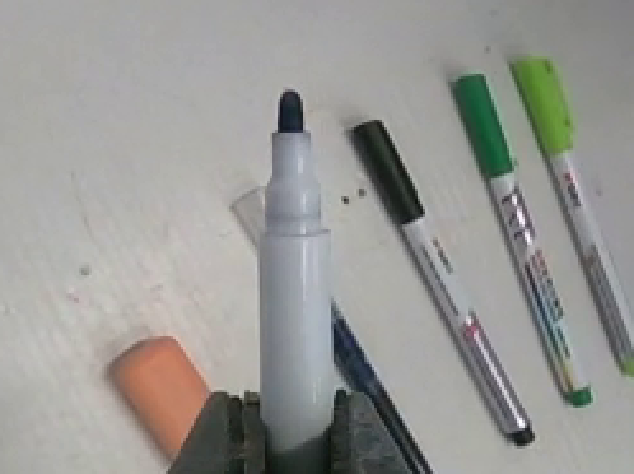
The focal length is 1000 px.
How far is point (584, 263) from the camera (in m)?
0.419
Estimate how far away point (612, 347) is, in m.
0.422
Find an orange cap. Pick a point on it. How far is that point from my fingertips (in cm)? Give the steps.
Where the fingertips would meet: pixel (304, 417), depth: about 14.9 cm
Orange cap: pixel (159, 380), depth: about 33.0 cm
Ahead = object depth - fingertip depth = 33.0 - 14.9 = 18.1 cm
Right of the fingertips: about -4.8 cm
Down from the fingertips: about 1.0 cm
Total distance = sqrt(ahead^2 + right^2 + down^2) = sqrt(18.1^2 + (-4.8)^2 + 1.0^2) = 18.8 cm
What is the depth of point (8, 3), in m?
0.338
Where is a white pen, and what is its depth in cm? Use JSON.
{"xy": [294, 253], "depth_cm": 12.3}
